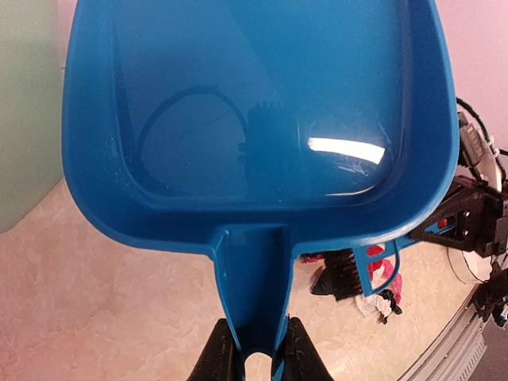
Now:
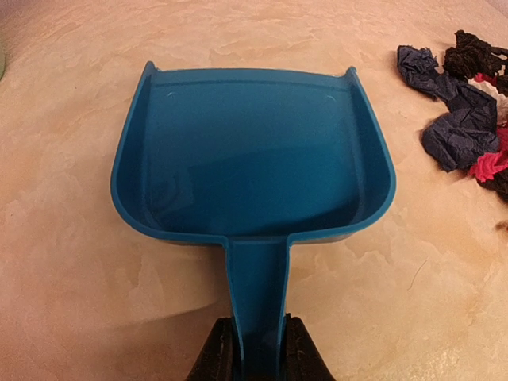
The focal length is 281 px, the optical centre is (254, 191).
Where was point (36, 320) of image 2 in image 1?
[158, 305]
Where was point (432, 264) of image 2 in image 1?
[302, 277]
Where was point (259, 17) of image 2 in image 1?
hidden
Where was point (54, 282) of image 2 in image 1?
[166, 288]
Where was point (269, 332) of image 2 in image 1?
moved
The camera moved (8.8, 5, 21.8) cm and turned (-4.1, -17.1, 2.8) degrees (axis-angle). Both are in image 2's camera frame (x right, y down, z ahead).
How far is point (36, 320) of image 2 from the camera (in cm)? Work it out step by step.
Match in image 1: (158, 305)
Lens distortion: too large to triangulate
Estimated depth ≈ 9.1 cm
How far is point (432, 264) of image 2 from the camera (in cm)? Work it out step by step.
Match in image 1: (302, 277)
Lens distortion: too large to triangulate
Estimated depth ≈ 11.1 cm
